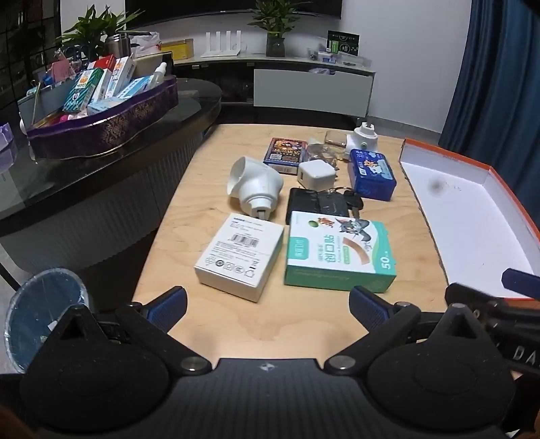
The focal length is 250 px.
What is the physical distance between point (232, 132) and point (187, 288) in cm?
35.9

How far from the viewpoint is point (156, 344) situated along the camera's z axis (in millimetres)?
66

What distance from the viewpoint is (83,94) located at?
344mm

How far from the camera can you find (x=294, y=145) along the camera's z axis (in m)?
0.394

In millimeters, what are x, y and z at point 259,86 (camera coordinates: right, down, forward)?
(-51, -731, 1134)

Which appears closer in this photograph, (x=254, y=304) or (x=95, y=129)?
(x=254, y=304)

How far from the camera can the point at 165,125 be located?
1.159 feet

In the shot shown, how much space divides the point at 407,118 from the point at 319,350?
6.364 ft

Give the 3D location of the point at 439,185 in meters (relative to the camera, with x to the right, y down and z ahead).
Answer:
(0.306, -0.081, 0.371)

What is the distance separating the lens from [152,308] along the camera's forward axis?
9.9cm

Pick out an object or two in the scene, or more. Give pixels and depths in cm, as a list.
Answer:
- white plug-in adapter [255,186]: 26.6 cm
- white barcode box [240,257]: 21.5 cm
- blue tin [371,174]: 31.6 cm
- white charger cube [316,174]: 31.7 cm
- green bandage box [339,253]: 21.4 cm
- pale wooden table [270,324]: 20.0 cm

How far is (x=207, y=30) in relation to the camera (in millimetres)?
1204

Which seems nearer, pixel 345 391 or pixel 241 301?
pixel 345 391

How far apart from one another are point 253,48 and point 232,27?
8.08 inches

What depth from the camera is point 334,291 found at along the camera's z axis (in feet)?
0.733

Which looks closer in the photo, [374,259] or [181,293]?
[181,293]

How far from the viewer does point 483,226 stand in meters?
0.299

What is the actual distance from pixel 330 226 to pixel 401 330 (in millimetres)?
170
